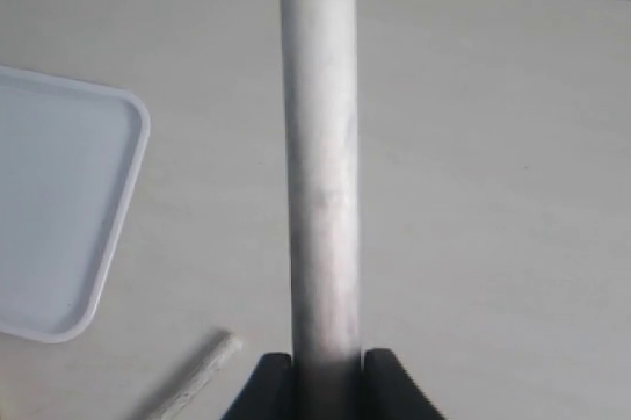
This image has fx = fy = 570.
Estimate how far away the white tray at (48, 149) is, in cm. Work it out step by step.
Actual size ≈ 19.9 cm
Edge pixels: (2, 330), (52, 77)
Apparent size = √((52 − 2)² + (330 − 77)²) = 258 px
Distance from the camera = focal length × actual size / apparent size = 570 × 19.9 / 258 = 44.0 cm
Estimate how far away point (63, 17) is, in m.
0.474
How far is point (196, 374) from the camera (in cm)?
40.4
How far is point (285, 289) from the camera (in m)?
0.413
